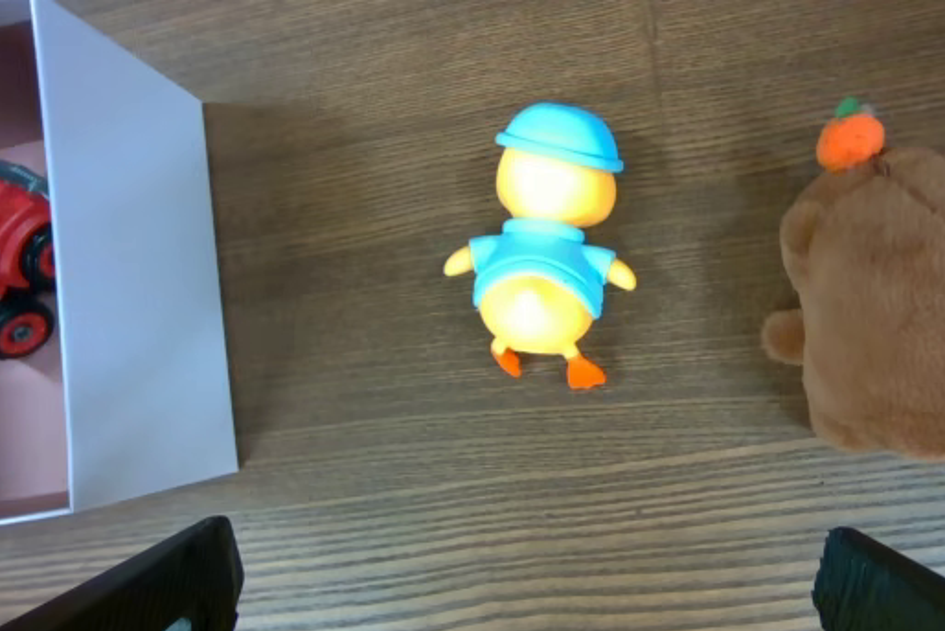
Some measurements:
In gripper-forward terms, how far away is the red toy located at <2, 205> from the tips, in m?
0.194 m.
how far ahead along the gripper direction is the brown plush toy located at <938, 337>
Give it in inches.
3.6 in.
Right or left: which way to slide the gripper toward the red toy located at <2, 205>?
Left.
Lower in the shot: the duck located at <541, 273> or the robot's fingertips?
The robot's fingertips.
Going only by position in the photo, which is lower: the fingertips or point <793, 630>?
Point <793, 630>.
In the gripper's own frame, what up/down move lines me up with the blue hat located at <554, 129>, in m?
Up: 0.045 m.
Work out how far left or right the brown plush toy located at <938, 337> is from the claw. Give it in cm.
Right: 12.0 cm.
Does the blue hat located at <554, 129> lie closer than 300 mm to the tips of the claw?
Yep.
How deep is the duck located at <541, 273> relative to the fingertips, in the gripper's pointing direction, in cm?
14.4 cm.
